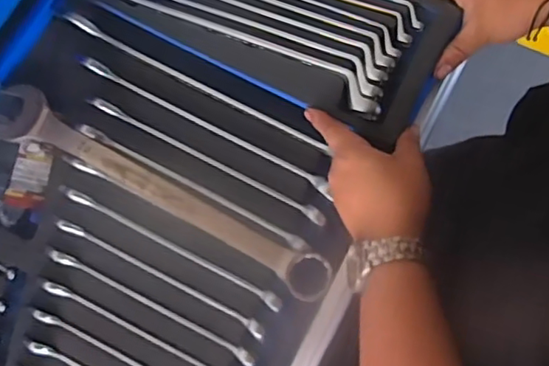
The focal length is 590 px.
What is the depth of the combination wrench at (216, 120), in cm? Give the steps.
Edge pixels: (79, 77), (328, 166)
True size across the line of sight ≈ 25.7 cm
Size in the image = √((328 − 79)² + (166 − 77)²) = 264 px
Distance from the camera = focal length × true size ÷ size in the image = 590 × 25.7 ÷ 264 = 57.4 cm
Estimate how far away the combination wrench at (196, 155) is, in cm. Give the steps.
Edge pixels: (86, 101), (325, 222)
True size across the line of sight ≈ 25.8 cm
Size in the image = √((325 − 86)² + (222 − 101)²) = 268 px
Distance from the camera = focal length × true size ÷ size in the image = 590 × 25.8 ÷ 268 = 56.8 cm
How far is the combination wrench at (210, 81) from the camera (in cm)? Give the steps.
Edge pixels: (63, 15), (322, 143)
True size across the line of sight ≈ 28.4 cm
Size in the image = √((322 − 63)² + (143 − 15)²) = 289 px
Distance from the camera = focal length × true size ÷ size in the image = 590 × 28.4 ÷ 289 = 58.0 cm
